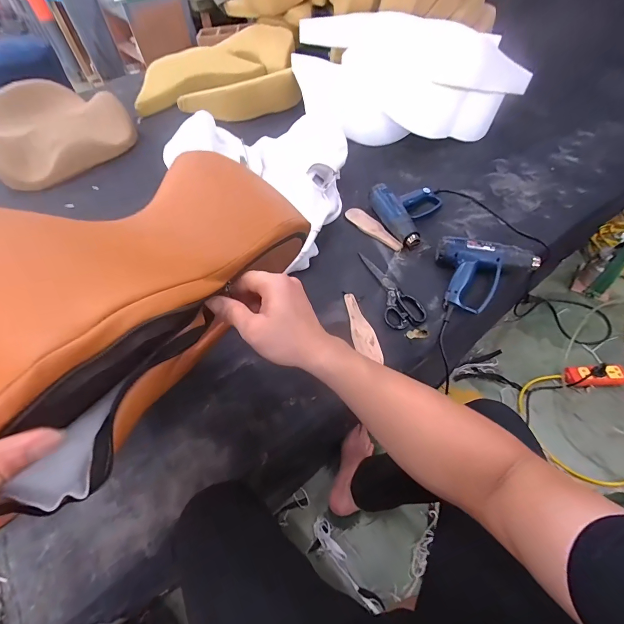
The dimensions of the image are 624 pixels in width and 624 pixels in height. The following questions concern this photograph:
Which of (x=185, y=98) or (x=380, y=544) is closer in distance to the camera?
(x=380, y=544)

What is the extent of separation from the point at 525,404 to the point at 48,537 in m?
1.174

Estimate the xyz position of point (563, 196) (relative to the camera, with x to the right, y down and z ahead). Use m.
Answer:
(0.751, -0.344, 1.007)

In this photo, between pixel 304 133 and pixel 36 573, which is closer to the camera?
pixel 36 573

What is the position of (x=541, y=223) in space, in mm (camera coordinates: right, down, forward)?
(703, -272, 1033)

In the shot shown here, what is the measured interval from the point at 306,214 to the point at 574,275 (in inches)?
42.08

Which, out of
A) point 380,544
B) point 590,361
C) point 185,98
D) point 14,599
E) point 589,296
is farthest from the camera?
point 185,98

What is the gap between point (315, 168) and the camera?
3.427 feet

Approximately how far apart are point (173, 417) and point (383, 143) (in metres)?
1.170

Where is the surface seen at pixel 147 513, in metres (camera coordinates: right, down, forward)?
(-0.313, 0.385, 0.644)

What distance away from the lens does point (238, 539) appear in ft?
1.614

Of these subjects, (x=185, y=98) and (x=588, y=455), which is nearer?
(x=588, y=455)

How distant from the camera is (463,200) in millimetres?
1088

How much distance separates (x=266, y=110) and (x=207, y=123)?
2.268ft

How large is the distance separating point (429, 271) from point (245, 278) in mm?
657

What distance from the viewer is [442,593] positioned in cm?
43.8

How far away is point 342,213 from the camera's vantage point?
110.1cm

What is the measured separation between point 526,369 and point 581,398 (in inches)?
7.06

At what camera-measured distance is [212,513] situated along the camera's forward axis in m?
0.501

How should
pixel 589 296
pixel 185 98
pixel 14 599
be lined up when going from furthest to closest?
pixel 185 98 > pixel 589 296 > pixel 14 599

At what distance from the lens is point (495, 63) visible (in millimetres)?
1173

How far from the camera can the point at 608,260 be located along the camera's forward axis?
1117 millimetres

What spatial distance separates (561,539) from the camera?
9.68 inches
